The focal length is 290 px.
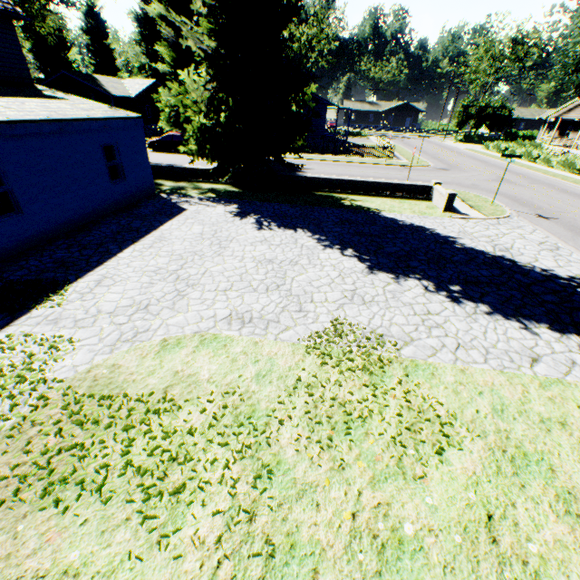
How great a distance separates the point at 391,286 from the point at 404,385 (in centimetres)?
351

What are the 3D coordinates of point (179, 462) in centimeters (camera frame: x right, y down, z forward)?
(-146, 229, 384)

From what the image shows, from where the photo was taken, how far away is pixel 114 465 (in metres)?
3.77

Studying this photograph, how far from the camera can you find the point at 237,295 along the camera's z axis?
7.34 m

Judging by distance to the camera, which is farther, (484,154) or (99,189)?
(484,154)

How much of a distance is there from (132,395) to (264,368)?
220 centimetres

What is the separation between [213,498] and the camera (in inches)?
140

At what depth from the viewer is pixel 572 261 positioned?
390 inches

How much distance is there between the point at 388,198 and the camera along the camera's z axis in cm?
1648

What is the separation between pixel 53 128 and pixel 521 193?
2469 centimetres

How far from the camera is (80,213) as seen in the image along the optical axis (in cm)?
1080

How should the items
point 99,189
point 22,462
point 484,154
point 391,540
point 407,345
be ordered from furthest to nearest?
point 484,154
point 99,189
point 407,345
point 22,462
point 391,540

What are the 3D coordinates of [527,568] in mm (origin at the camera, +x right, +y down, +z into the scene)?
(2559, 2997, 3119)

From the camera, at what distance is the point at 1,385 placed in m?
4.75

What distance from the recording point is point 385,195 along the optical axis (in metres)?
16.6

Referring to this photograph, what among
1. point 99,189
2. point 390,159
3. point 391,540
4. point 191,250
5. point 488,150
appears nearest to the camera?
point 391,540

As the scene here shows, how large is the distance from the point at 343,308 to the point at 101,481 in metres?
5.38

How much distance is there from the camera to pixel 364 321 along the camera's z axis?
6.68 metres

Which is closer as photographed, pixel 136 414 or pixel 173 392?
pixel 136 414

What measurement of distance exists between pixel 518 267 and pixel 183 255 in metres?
10.8

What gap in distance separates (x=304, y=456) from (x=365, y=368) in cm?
199

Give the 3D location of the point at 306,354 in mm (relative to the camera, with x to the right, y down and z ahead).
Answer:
(329, 1272, 5691)

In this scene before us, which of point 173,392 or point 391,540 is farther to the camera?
point 173,392
